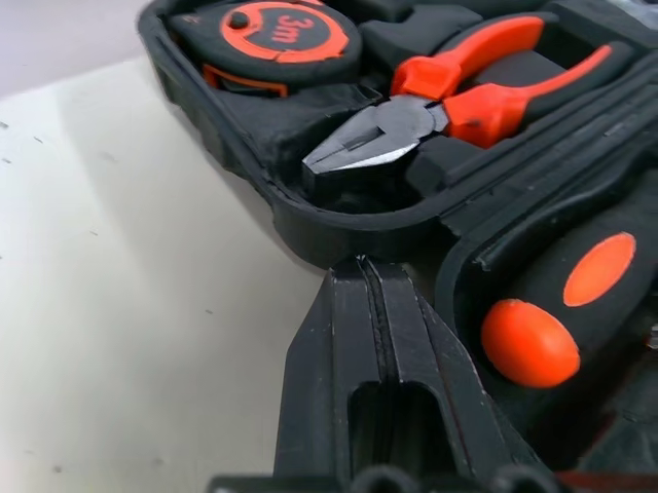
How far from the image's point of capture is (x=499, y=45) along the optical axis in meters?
0.149

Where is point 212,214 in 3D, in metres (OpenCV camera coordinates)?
(-0.037, -0.011, 0.128)

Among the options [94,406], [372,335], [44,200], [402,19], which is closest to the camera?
[372,335]

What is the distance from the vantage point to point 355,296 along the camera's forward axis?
3.00 inches

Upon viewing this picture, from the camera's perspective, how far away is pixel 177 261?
11.7 cm

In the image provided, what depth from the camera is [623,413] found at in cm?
9.2

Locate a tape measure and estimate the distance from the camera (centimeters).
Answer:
[269,30], 13.5 centimeters

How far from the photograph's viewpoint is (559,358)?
0.270ft

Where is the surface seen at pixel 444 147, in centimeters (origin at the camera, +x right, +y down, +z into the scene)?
(3.2, -2.8, 11.1)

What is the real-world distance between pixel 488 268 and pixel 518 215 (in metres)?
0.017

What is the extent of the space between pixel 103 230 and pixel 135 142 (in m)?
0.041

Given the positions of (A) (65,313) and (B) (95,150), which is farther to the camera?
(B) (95,150)

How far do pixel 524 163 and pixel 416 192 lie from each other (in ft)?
0.105

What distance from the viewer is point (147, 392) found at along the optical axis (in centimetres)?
9.5

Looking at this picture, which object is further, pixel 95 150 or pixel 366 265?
pixel 95 150

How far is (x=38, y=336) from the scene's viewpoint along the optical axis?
0.101m

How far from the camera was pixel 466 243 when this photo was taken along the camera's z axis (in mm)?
92
